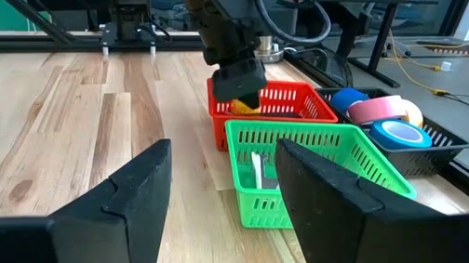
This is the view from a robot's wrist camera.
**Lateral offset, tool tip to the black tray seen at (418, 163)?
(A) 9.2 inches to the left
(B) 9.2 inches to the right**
B

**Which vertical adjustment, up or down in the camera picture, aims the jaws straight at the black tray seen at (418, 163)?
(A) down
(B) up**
A

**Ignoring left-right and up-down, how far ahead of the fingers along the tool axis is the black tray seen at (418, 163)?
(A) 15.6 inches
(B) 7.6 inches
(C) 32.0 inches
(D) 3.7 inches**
B

